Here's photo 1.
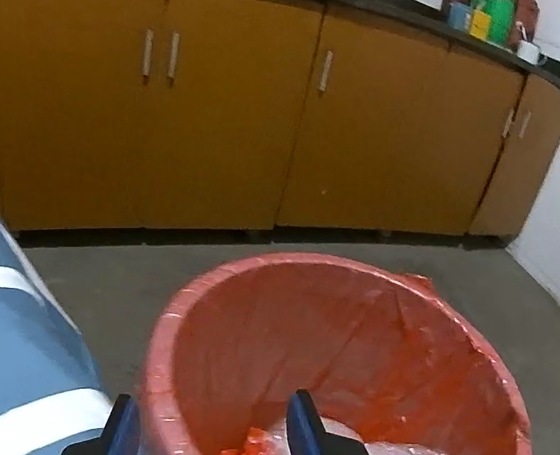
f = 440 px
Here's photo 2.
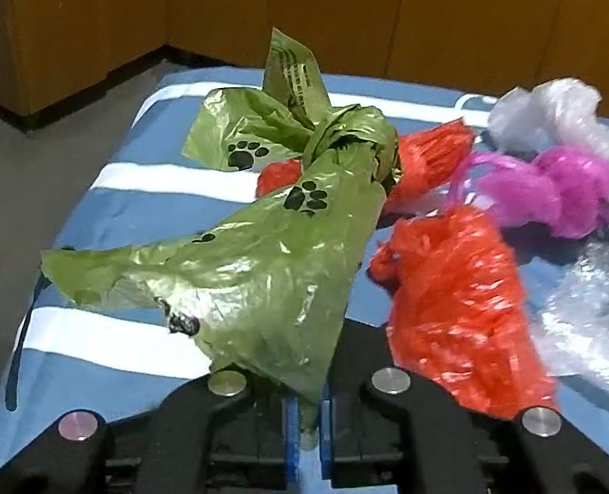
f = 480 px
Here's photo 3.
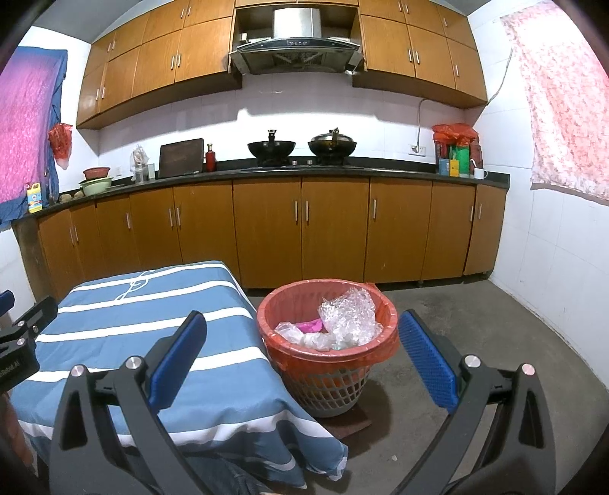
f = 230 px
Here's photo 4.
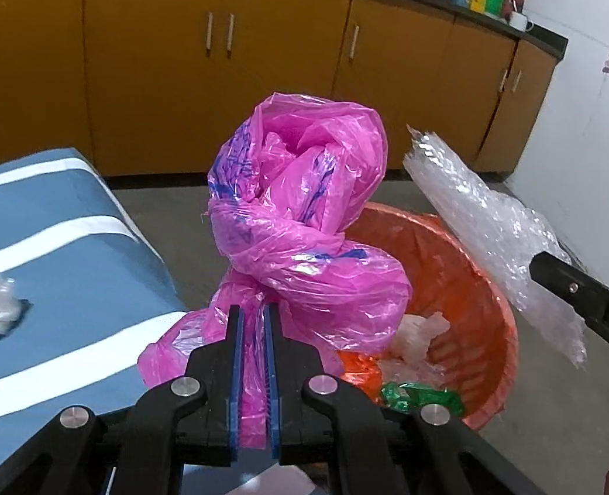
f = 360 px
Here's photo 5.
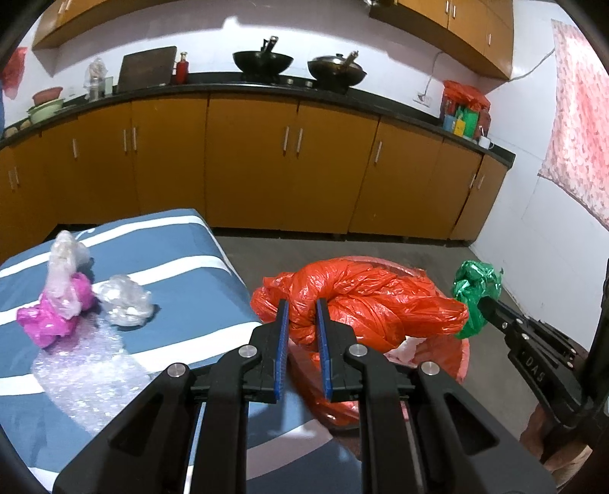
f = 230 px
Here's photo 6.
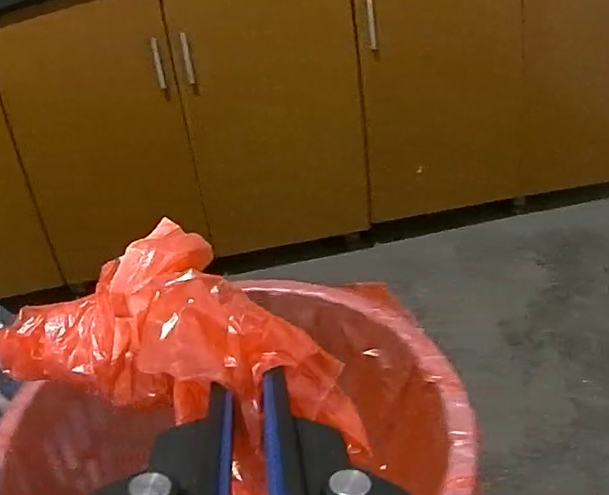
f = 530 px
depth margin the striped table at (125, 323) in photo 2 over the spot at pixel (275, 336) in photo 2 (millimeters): 153
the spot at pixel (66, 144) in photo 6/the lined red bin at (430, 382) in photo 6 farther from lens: spot at pixel (66, 144) in photo 6
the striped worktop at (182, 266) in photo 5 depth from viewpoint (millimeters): 302
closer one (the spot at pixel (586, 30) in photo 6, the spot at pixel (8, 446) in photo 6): spot at pixel (8, 446) in photo 6
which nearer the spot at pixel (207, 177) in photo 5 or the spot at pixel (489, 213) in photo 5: spot at pixel (207, 177) in photo 5
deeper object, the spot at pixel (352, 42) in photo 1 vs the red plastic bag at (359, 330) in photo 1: spot at pixel (352, 42) in photo 1
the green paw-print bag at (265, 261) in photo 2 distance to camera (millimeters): 87
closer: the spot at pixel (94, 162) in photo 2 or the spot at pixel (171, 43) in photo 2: spot at pixel (94, 162) in photo 2
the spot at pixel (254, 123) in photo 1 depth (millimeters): 1100
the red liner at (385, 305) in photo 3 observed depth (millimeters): 470
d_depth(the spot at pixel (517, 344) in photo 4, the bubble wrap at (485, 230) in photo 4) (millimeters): 99
